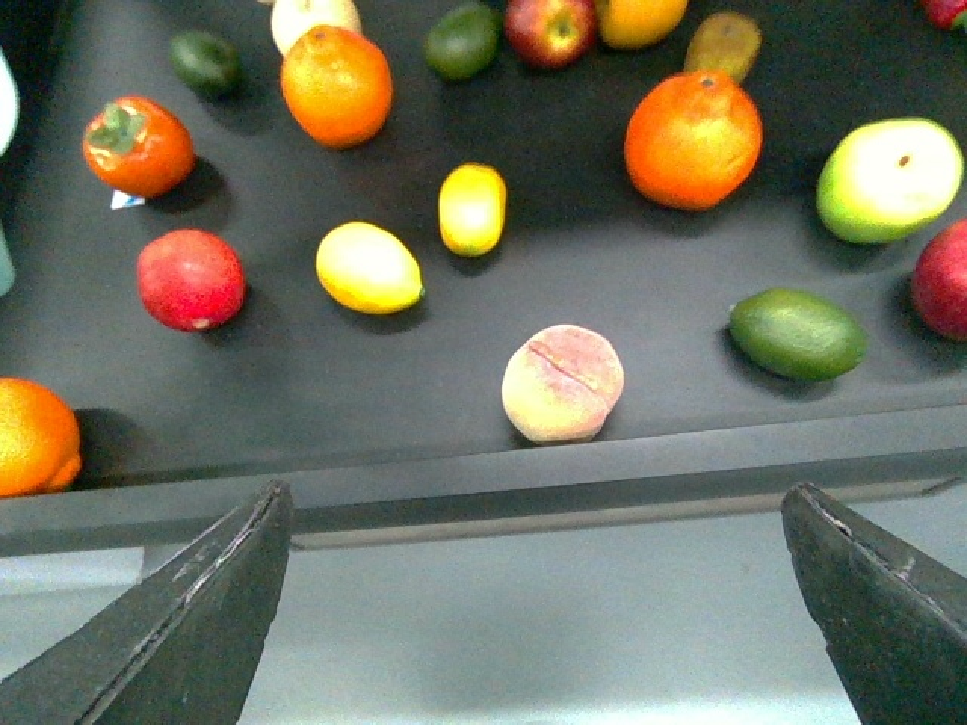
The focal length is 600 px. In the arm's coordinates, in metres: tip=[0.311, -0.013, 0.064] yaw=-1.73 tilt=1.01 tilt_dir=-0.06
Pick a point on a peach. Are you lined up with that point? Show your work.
Peach: at (562, 385)
Where the gripper would land, going straight down: (571, 634)
Offset right in the image ≈ 0.004 m
Offset up in the image ≈ 0.144 m
Image right, in the arm's axes = (cos(yaw), sin(yaw)) = (cos(-1.73), sin(-1.73)) = (-0.159, -0.987)
Image up, in the arm's axes = (-sin(yaw), cos(yaw)) = (0.987, -0.159)
Move = offset right × image right + offset up × image up = 0.004 × (-0.159, -0.987) + 0.144 × (0.987, -0.159) = (0.141, -0.027) m
Goal = tip + move = (0.311, -0.013) + (0.141, -0.027) = (0.452, -0.040) m
Length of the move = √(0.141² + (-0.027)²) = 0.144 m
Lined up (within 0.02 m)? 0.144 ≥ 0.02, so no
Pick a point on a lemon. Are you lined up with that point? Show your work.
Lemon: at (370, 268)
Where the gripper would land, going straight down: (571, 634)
Offset right in the image ≈ -0.134 m
Offset up in the image ≈ 0.250 m
Image right, in the arm's axes = (cos(yaw), sin(yaw)) = (cos(-1.73), sin(-1.73)) = (-0.159, -0.987)
Image up, in the arm's axes = (-sin(yaw), cos(yaw)) = (0.987, -0.159)
Move = offset right × image right + offset up × image up = -0.134 × (-0.159, -0.987) + 0.250 × (0.987, -0.159) = (0.268, 0.093) m
Goal = tip + move = (0.311, -0.013) + (0.268, 0.093) = (0.579, 0.080) m
Length of the move = √(0.268² + 0.093²) = 0.284 m
Lined up (within 0.02 m)? 0.284 ≥ 0.02, so no
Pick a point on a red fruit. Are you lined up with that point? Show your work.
Red fruit: at (191, 278)
Where the gripper would land, going straight down: (571, 634)
Offset right in the image ≈ -0.274 m
Offset up in the image ≈ 0.246 m
Image right, in the arm's axes = (cos(yaw), sin(yaw)) = (cos(-1.73), sin(-1.73)) = (-0.159, -0.987)
Image up, in the arm's axes = (-sin(yaw), cos(yaw)) = (0.987, -0.159)
Move = offset right × image right + offset up × image up = -0.274 × (-0.159, -0.987) + 0.246 × (0.987, -0.159) = (0.286, 0.231) m
Goal = tip + move = (0.311, -0.013) + (0.286, 0.231) = (0.597, 0.218) m
Length of the move = √(0.286² + 0.231²) = 0.368 m
Lined up (within 0.02 m)? 0.368 ≥ 0.02, so no
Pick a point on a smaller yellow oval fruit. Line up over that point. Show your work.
Smaller yellow oval fruit: at (472, 209)
Where the gripper would land, going straight down: (571, 634)
Offset right in the image ≈ -0.059 m
Offset up in the image ≈ 0.304 m
Image right, in the arm's axes = (cos(yaw), sin(yaw)) = (cos(-1.73), sin(-1.73)) = (-0.159, -0.987)
Image up, in the arm's axes = (-sin(yaw), cos(yaw)) = (0.987, -0.159)
Move = offset right × image right + offset up × image up = -0.059 × (-0.159, -0.987) + 0.304 × (0.987, -0.159) = (0.309, 0.010) m
Goal = tip + move = (0.311, -0.013) + (0.309, 0.010) = (0.620, -0.003) m
Length of the move = √(0.309² + 0.010²) = 0.309 m
Lined up to begin with (within 0.02 m)? 0.309 ≥ 0.02, so no
